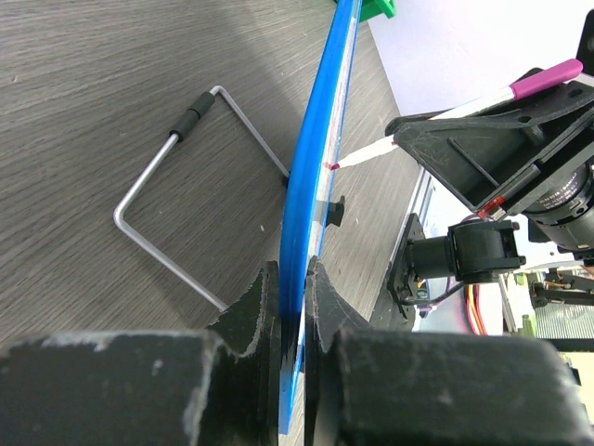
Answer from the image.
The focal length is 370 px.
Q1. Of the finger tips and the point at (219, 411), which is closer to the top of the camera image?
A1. The finger tips are nearer the top of the camera image than the point at (219, 411).

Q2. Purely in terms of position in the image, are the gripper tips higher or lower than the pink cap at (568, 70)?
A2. In the image, the gripper tips appear lower than the pink cap at (568, 70).

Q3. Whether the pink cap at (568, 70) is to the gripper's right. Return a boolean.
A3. true

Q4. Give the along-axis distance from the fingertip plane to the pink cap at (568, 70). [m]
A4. Estimated 0.143 m.

